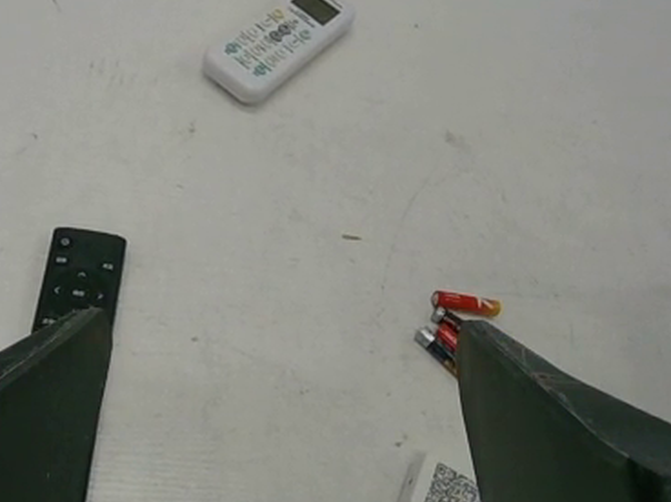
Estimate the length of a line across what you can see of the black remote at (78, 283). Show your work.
True size ≈ 3.8 cm
Opposite edges: (45, 277), (118, 290)
Size in the image = √((118 - 45)² + (290 - 277)²) = 74 px
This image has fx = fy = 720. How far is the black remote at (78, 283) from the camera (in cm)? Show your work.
Depth = focal length · true size / size in the image = 720 · 3.8 / 74 = 37.0 cm
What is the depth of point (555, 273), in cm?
48.6
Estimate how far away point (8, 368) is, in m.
0.109
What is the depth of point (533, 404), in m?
0.101
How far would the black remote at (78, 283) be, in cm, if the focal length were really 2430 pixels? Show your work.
Depth = focal length · true size / size in the image = 2430 · 3.8 / 74 = 124.8 cm
